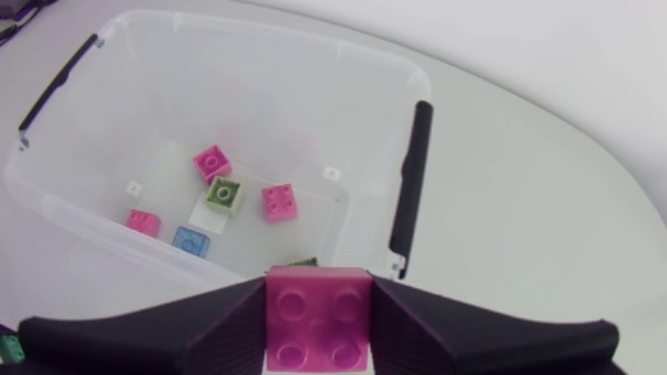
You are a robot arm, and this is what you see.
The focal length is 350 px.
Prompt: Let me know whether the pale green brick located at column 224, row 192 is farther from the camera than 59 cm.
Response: no

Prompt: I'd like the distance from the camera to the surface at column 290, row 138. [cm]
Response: about 33.5 cm

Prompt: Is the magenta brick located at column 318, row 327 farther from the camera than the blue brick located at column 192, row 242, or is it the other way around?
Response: the blue brick

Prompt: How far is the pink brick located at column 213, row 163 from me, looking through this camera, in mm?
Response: about 364 mm

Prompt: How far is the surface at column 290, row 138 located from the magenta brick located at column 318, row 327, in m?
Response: about 0.259 m

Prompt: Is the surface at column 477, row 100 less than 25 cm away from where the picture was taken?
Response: no

